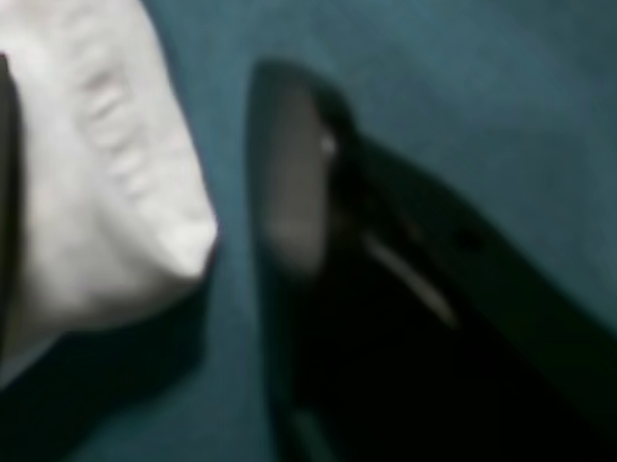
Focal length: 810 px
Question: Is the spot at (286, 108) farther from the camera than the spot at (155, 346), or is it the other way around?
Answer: the spot at (155, 346)

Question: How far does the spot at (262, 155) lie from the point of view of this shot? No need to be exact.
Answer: around 0.11 meters

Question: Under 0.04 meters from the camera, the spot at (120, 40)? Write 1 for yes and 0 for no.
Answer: 0

